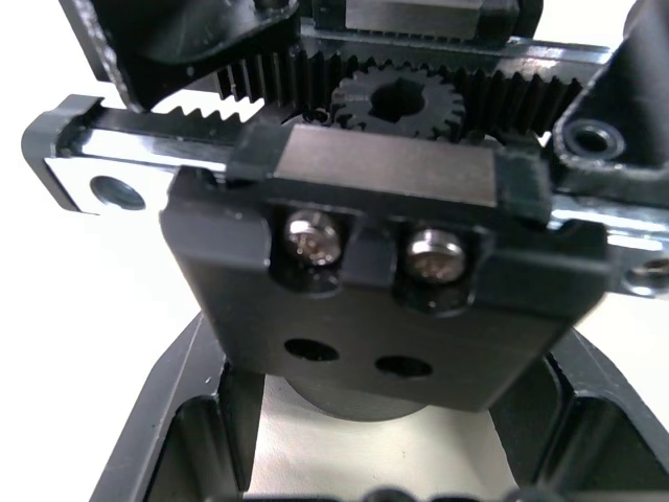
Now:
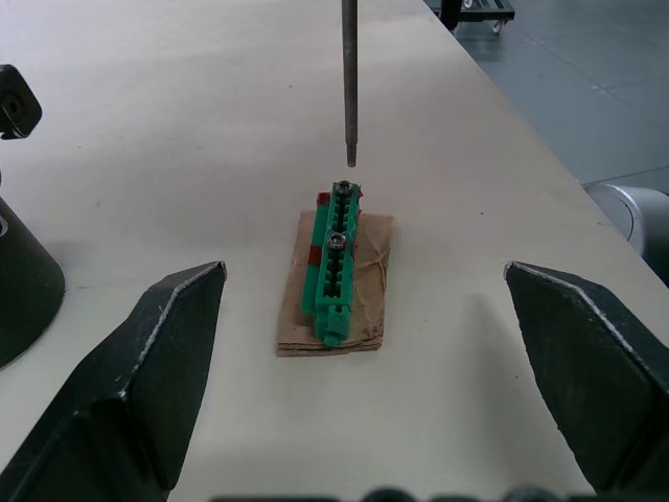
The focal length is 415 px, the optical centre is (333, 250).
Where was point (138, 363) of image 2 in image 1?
on the gripper
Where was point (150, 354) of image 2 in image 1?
on the gripper
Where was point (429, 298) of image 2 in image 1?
out of view
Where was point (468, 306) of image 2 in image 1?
out of view
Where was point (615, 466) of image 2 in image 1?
on the gripper
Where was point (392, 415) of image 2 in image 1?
out of view
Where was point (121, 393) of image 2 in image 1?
on the gripper
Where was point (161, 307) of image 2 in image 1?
on the gripper
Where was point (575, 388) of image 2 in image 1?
on the gripper
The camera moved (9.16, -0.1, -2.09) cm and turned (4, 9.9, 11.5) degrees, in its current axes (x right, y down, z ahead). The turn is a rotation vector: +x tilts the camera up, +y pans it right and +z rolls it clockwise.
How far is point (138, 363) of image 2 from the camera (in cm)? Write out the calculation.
Same point in image 1: it moves with the camera, so can't triangulate
Depth by eye ≈ 5.9 cm
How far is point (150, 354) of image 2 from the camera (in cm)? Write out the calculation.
Same point in image 1: it moves with the camera, so can't triangulate
Depth by eye ≈ 6.2 cm
